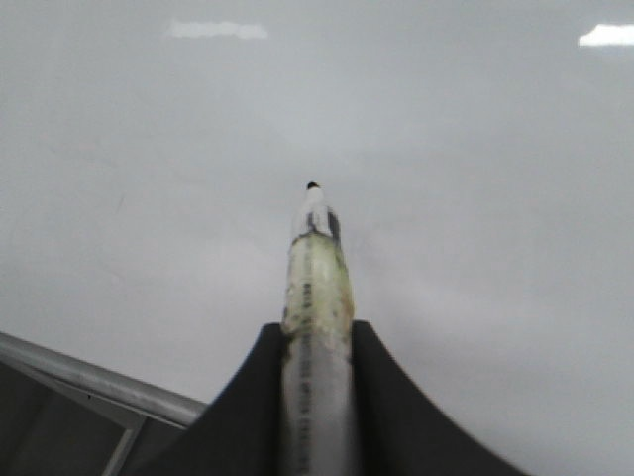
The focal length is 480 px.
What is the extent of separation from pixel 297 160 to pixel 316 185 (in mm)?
26

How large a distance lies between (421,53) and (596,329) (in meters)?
0.133

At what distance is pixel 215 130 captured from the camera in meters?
0.237

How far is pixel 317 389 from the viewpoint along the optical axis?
86 mm

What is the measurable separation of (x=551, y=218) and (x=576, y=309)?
41mm

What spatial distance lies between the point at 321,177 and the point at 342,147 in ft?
0.059

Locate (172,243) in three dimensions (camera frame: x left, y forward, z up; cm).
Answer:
(8.4, 27.5, -0.9)

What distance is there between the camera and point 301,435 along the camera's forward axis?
8.0cm

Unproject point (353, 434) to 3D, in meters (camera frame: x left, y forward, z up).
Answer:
(-0.005, 0.083, -0.035)

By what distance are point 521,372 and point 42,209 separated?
28.8 centimetres

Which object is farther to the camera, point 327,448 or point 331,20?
point 331,20

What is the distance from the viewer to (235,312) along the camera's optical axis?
27.5 centimetres

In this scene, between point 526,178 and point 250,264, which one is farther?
point 250,264

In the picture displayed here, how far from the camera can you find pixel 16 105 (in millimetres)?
281

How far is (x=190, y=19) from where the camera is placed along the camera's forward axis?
0.717ft

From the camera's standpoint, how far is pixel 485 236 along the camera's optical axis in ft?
0.672

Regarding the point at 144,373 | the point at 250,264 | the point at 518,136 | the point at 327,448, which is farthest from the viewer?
the point at 144,373

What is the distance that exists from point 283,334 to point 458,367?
15.7 centimetres

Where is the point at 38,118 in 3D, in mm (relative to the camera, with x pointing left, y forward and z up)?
(161, 279, 62)

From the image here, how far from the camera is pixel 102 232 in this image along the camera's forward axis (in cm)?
29.2

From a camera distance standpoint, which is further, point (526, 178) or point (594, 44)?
point (526, 178)

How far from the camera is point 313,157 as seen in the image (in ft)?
0.730

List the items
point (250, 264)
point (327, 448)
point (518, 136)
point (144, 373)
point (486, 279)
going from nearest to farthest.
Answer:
1. point (327, 448)
2. point (518, 136)
3. point (486, 279)
4. point (250, 264)
5. point (144, 373)
